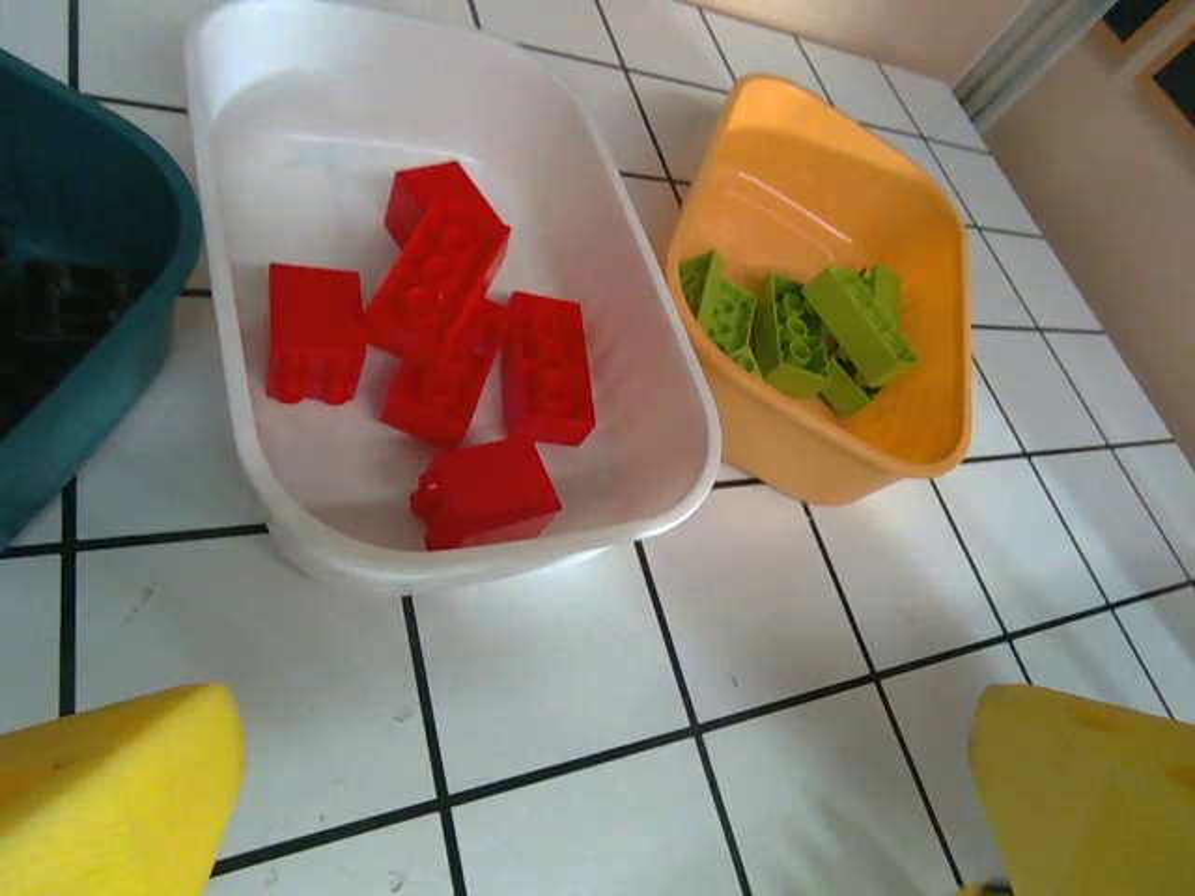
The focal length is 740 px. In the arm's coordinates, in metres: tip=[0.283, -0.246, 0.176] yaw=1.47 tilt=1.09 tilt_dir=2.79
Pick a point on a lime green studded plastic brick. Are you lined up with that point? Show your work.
Lime green studded plastic brick: at (841, 297)
Where the gripper would land if it went straight down: (362, 832)
Gap right in the image: about 0.185 m
Gap up in the image: about 0.246 m
Image right, in the arm's axes = (cos(yaw), sin(yaw)) = (cos(1.47), sin(1.47)) = (0.101, 0.995)
Image up, in the arm's axes = (-sin(yaw), cos(yaw)) = (-0.995, 0.101)
Move = gap right * image right + gap up * image up = 0.185 * (0.101, 0.995) + 0.246 * (-0.995, 0.101) = (-0.226, 0.209) m
Goal = tip + move = (0.283, -0.246) + (-0.226, 0.209) = (0.057, -0.037) m
Distance to move = sqrt((-0.226)^2 + 0.209^2) = 0.308 m
Lined up (within 0.02 m)? 0.308 >= 0.02, so no
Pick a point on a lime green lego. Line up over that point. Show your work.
Lime green lego: at (882, 279)
Where the gripper would land if it went straight down: (362, 832)
Gap right in the image: about 0.237 m
Gap up in the image: about 0.292 m
Image right, in the arm's axes = (cos(yaw), sin(yaw)) = (cos(1.47), sin(1.47)) = (0.101, 0.995)
Image up, in the arm's axes = (-sin(yaw), cos(yaw)) = (-0.995, 0.101)
Move = gap right * image right + gap up * image up = 0.237 * (0.101, 0.995) + 0.292 * (-0.995, 0.101) = (-0.267, 0.265) m
Goal = tip + move = (0.283, -0.246) + (-0.267, 0.265) = (0.016, 0.019) m
Distance to move = sqrt((-0.267)^2 + 0.265^2) = 0.376 m
Lined up before the move (within 0.02 m)? 0.376 >= 0.02, so no
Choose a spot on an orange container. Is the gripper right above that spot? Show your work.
Orange container: at (798, 195)
Where the gripper would land if it went straight down: (362, 832)
Gap right in the image: about 0.205 m
Gap up in the image: about 0.370 m
Image right, in the arm's axes = (cos(yaw), sin(yaw)) = (cos(1.47), sin(1.47)) = (0.101, 0.995)
Image up, in the arm's axes = (-sin(yaw), cos(yaw)) = (-0.995, 0.101)
Move = gap right * image right + gap up * image up = 0.205 * (0.101, 0.995) + 0.370 * (-0.995, 0.101) = (-0.347, 0.241) m
Goal = tip + move = (0.283, -0.246) + (-0.347, 0.241) = (-0.064, -0.005) m
Distance to move = sqrt((-0.347)^2 + 0.241^2) = 0.422 m
Lined up (within 0.02 m)? 0.422 >= 0.02, so no
